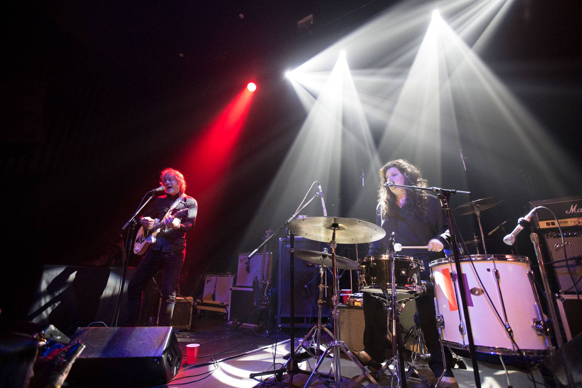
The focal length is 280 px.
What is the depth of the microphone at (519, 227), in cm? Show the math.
Edge pixels: (535, 207), (507, 245)
Actual size across the view ≈ 37.8 cm
Apparent size = √((535 − 507)² + (245 − 207)²) = 47 px
Distance = focal length × actual size ÷ apparent size = 280 × 37.8 ÷ 47 = 225.2 cm
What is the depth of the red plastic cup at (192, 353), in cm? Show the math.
Edge pixels: (192, 343), (192, 363)
Actual size across the view ≈ 22.0 cm
Apparent size = 363 − 343 = 20 px
Distance = focal length × actual size ÷ apparent size = 280 × 22.0 ÷ 20 = 308.0 cm
